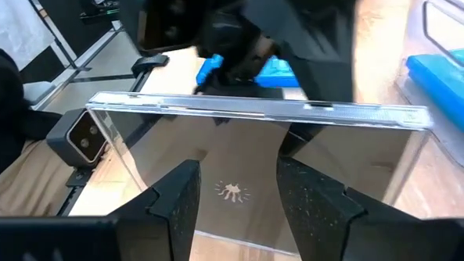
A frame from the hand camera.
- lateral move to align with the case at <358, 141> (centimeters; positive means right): 4.1
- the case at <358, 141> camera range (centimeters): 9.2
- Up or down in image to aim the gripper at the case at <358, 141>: up
